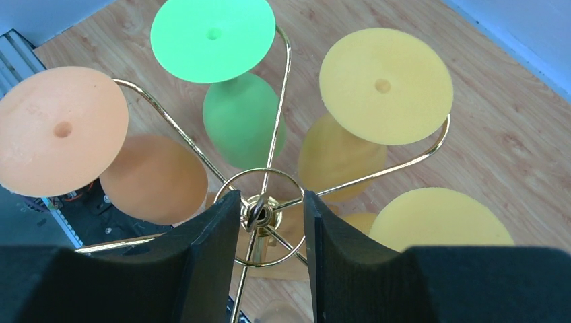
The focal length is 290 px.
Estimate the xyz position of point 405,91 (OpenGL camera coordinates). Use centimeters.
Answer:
(7.0, 3.9, -16.4)

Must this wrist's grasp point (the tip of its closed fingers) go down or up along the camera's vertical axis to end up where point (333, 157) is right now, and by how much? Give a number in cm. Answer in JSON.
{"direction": "up", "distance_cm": 2.1}

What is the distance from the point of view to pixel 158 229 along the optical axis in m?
0.46

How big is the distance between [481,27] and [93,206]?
81.6cm

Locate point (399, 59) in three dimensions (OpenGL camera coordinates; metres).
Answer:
(0.068, 0.059, -0.169)

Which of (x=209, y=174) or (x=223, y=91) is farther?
(x=209, y=174)

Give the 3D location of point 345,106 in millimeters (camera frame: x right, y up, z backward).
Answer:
(35, 29, -159)

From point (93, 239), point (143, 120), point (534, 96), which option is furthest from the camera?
point (534, 96)

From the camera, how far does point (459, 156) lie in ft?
1.70

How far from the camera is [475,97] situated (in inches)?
21.73

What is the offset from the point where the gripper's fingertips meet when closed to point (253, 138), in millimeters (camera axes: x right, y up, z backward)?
(-20, 39, -108)

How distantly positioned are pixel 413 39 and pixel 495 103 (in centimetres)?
50.4

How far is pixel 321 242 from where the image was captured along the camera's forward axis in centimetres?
8.8

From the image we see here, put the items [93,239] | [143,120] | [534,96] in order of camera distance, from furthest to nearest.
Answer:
[534,96] > [143,120] > [93,239]

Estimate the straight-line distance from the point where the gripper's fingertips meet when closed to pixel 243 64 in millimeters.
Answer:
78

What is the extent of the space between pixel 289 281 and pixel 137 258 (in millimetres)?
425

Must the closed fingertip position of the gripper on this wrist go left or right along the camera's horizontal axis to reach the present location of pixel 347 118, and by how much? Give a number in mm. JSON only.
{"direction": "right", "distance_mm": 41}

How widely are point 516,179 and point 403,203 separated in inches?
19.73

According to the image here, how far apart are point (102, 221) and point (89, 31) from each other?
14.71 inches

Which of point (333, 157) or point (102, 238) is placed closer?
point (333, 157)

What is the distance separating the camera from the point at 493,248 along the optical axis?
3.4 cm

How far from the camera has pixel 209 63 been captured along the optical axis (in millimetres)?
166

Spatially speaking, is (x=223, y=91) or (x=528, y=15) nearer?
(x=223, y=91)

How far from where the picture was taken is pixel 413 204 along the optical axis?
0.15 metres

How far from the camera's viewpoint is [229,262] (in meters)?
0.12

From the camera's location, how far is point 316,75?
0.55 metres

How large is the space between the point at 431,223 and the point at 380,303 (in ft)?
0.41
